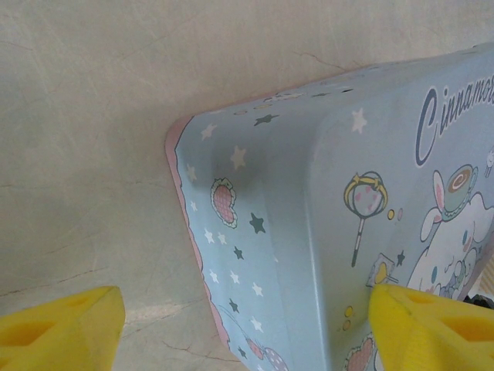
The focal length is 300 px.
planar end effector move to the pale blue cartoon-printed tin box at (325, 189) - Right: 2 centimetres, up: 4 centimetres
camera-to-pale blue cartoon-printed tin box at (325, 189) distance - 7 centimetres
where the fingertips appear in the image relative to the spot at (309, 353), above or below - Above
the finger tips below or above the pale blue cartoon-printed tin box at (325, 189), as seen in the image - Below
